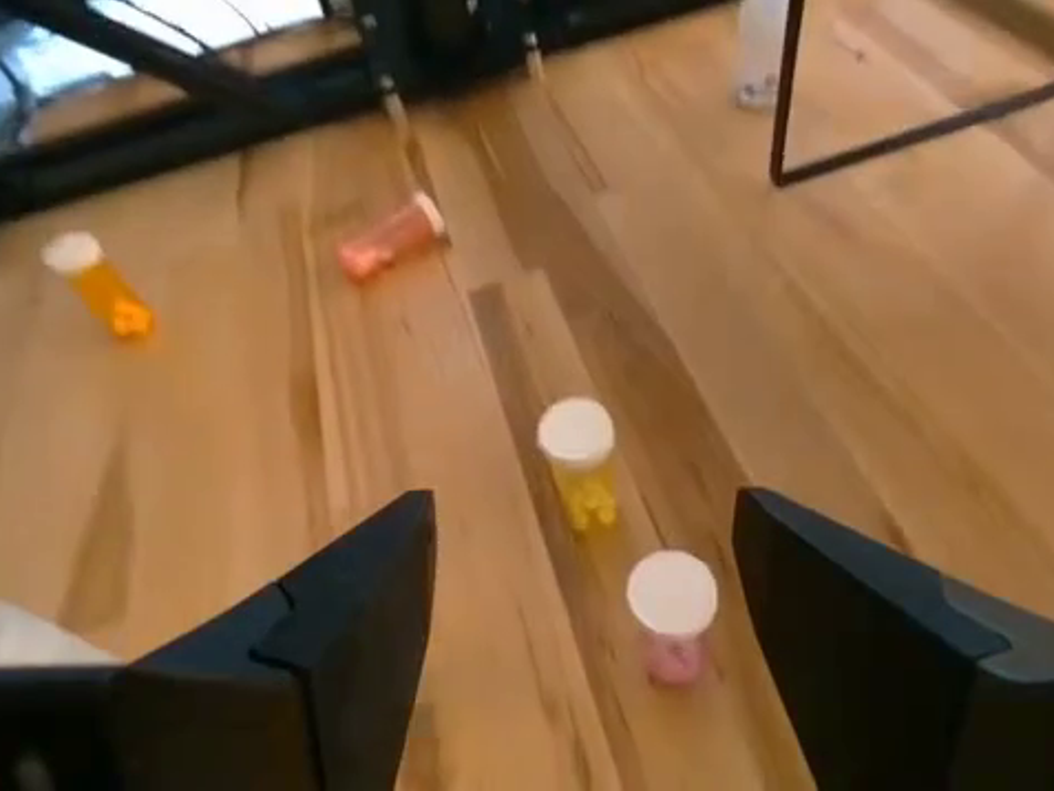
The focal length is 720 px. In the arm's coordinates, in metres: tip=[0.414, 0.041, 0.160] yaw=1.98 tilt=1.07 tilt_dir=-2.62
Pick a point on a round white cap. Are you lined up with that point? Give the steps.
Round white cap: at (76, 250)
Spot straight below the gripper: (658, 776)
Offset right in the picture ≈ -0.275 m
Offset up in the picture ≈ 0.243 m
Picture right, in the arm's axes = (cos(yaw), sin(yaw)) = (cos(1.98), sin(1.98)) = (-0.398, 0.917)
Picture up, in the arm's axes = (-sin(yaw), cos(yaw)) = (-0.917, -0.398)
Move = offset right × picture right + offset up × picture up = -0.275 × (-0.398, 0.917) + 0.243 × (-0.917, -0.398) = (-0.113, -0.349) m
New position = tip + move = (0.414, 0.041) + (-0.113, -0.349) = (0.301, -0.308) m
Length of the move = √((-0.113)² + (-0.349)²) = 0.367 m
Lined up (within 0.02 m)? 0.367 ≥ 0.02, so no
